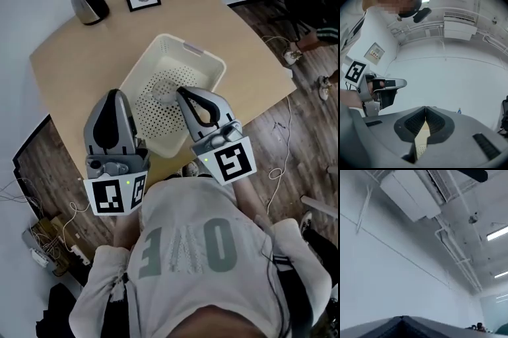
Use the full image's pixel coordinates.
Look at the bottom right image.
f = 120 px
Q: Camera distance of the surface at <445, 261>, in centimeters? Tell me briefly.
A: The surface at <445, 261> has a depth from the camera of 352.7 centimeters.
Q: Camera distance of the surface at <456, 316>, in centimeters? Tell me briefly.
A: The surface at <456, 316> has a depth from the camera of 281.1 centimeters.
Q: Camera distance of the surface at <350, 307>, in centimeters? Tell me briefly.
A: The surface at <350, 307> has a depth from the camera of 77.4 centimeters.
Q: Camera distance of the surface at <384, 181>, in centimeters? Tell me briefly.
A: The surface at <384, 181> has a depth from the camera of 149.5 centimeters.
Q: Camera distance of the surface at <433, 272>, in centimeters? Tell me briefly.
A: The surface at <433, 272> has a depth from the camera of 248.3 centimeters.
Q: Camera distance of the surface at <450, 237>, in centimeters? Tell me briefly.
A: The surface at <450, 237> has a depth from the camera of 250.5 centimeters.
